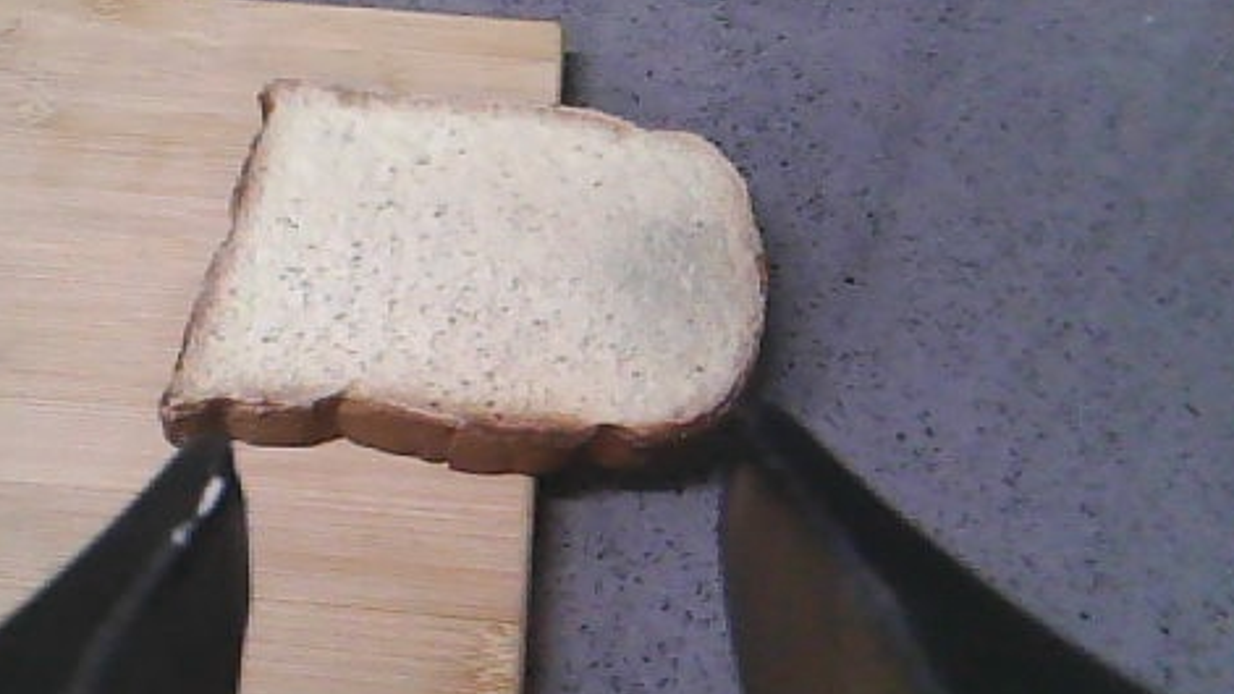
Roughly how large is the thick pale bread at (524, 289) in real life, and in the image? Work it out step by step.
Physical size ≈ 13.6 cm
Edges: (217, 259), (764, 313)
Size in pixels = √((764 − 217)² + (313 − 259)²) = 550 px
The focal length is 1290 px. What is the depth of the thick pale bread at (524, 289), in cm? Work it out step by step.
Distance from the camera = focal length × physical size ÷ size in pixels = 1290 × 13.6 ÷ 550 = 31.9 cm
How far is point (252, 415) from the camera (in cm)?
29.8
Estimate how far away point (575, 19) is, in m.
0.437
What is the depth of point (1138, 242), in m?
0.374
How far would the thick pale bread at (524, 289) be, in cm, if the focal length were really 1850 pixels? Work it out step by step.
Distance from the camera = focal length × physical size ÷ size in pixels = 1850 × 13.6 ÷ 550 = 45.7 cm
